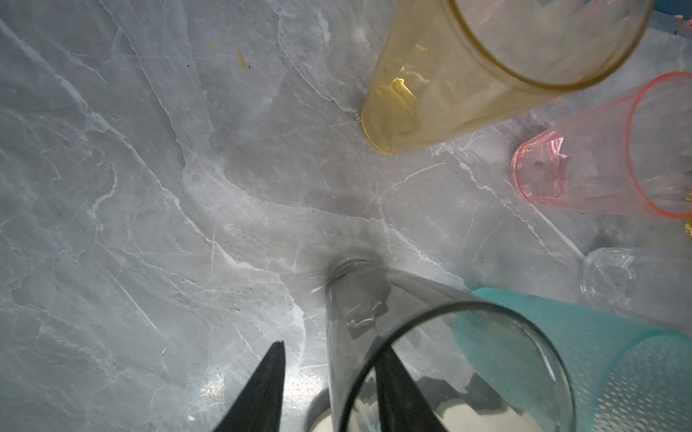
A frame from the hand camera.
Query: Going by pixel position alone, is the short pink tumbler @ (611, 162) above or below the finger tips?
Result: Above
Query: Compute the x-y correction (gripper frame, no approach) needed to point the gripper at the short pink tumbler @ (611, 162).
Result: 17.6 centimetres to the right and 4.9 centimetres up
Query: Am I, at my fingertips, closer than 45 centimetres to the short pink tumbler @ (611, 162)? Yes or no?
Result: Yes
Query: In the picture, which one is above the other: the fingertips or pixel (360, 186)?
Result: Pixel (360, 186)
